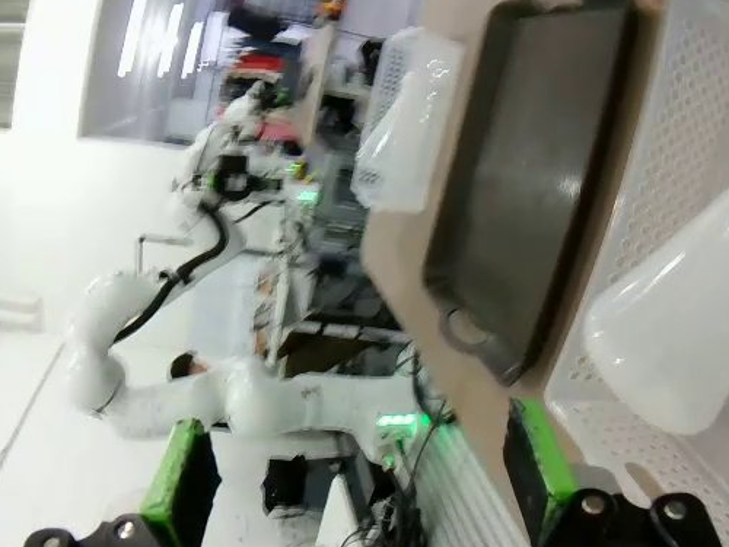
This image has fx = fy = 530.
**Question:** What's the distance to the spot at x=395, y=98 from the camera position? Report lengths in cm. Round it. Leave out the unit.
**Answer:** 92

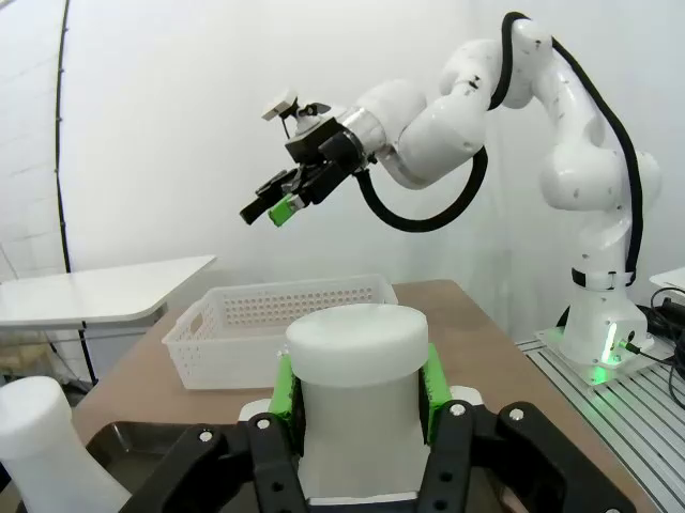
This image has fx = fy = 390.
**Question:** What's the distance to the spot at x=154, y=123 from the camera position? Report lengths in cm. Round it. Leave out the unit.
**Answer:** 126

